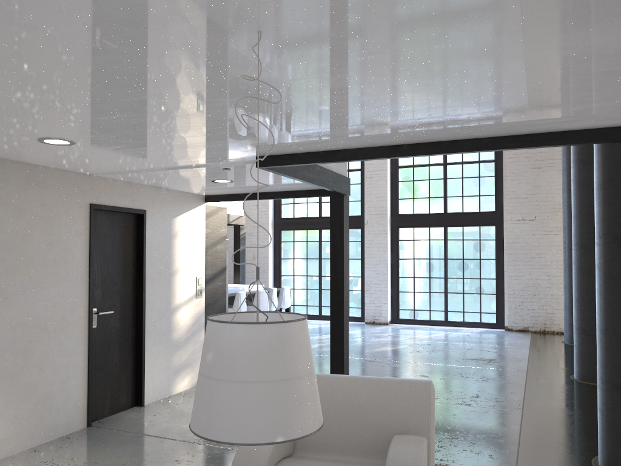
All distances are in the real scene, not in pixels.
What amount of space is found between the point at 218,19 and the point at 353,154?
211cm

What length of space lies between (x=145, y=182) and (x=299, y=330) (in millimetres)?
4182

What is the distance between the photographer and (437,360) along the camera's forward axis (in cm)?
799

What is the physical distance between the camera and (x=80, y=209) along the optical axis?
4798 mm

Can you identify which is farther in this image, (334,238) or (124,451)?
(334,238)

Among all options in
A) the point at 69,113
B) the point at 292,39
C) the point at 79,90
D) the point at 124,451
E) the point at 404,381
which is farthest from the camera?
the point at 124,451

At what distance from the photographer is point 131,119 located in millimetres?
2942

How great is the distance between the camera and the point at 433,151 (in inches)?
138

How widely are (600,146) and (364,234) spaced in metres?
8.81

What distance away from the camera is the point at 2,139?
11.3 feet

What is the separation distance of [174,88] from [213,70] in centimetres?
32

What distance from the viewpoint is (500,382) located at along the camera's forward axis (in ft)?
21.5

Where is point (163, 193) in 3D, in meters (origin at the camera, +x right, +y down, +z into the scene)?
(-1.60, -0.52, 5.86)

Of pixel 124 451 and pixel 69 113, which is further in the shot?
pixel 124 451

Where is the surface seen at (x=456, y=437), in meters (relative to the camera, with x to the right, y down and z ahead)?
(1.24, 1.66, 4.56)

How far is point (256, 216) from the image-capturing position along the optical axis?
1352 centimetres

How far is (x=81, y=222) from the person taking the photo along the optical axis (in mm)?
4807

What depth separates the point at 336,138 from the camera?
135 inches

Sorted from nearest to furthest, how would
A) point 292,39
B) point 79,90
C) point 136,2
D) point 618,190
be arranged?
point 136,2 → point 292,39 → point 79,90 → point 618,190

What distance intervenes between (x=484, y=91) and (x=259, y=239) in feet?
36.8

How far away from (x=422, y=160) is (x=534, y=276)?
11.5 ft

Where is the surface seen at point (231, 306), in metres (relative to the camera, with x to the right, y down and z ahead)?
(-1.39, 1.14, 9.46)
